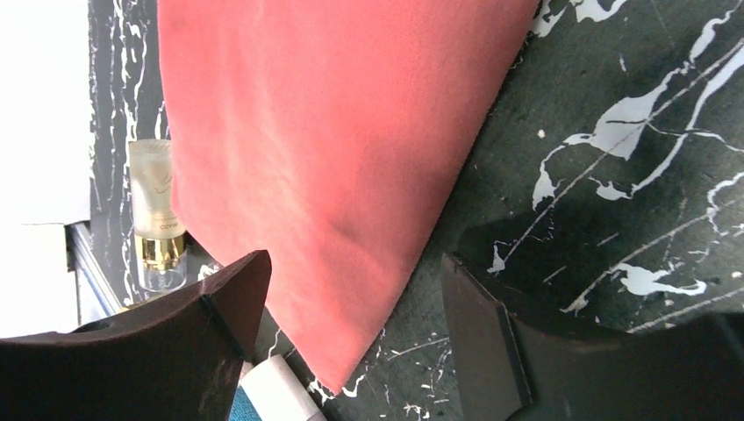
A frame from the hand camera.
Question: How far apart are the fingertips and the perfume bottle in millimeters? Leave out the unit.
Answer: 199

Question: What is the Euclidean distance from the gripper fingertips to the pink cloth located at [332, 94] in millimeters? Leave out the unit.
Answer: 67

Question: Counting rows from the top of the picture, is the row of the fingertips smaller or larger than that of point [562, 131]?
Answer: larger

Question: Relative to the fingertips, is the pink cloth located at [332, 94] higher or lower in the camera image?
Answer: higher

